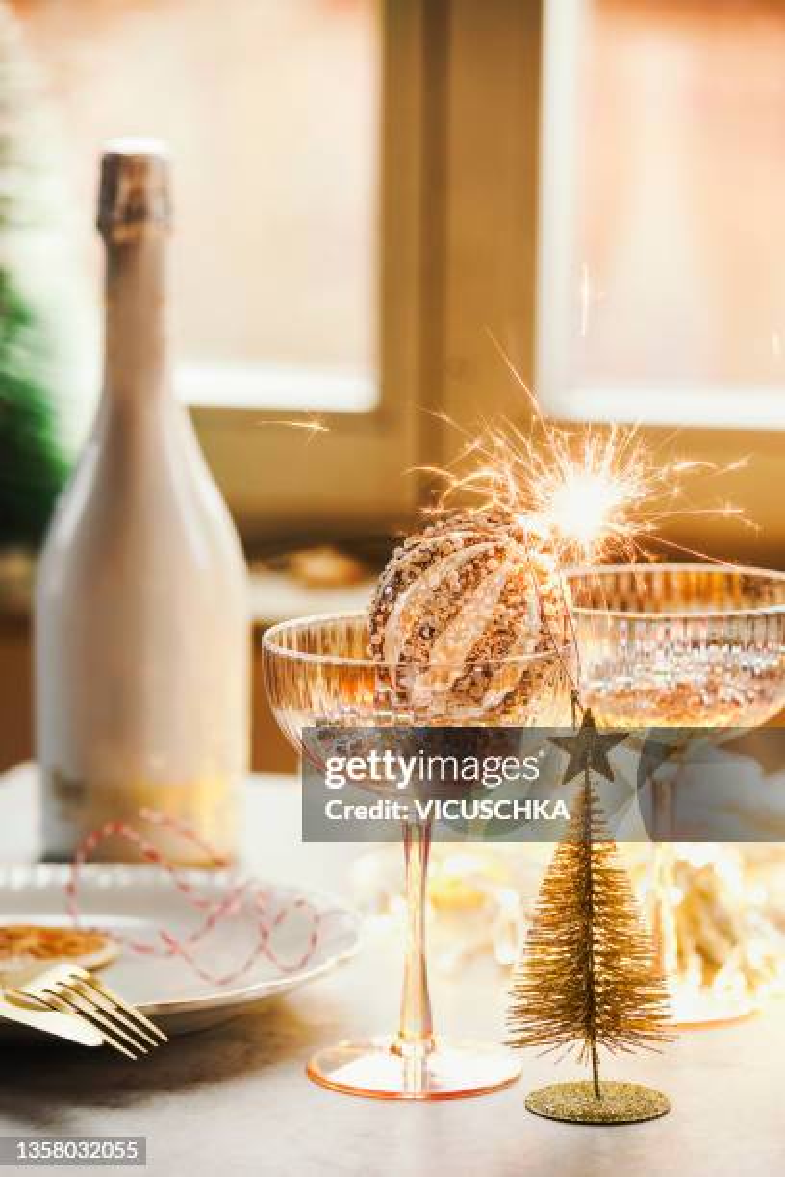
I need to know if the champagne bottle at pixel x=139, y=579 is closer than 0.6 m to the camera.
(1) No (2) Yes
(1)
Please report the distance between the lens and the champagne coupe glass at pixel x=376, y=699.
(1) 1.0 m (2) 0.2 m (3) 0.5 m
(1)
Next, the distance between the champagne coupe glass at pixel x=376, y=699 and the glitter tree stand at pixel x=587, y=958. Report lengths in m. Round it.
0.1 m
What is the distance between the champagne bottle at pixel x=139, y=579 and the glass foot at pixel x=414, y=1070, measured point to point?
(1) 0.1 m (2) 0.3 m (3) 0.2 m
(2)
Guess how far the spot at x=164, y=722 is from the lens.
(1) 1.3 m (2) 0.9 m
(1)
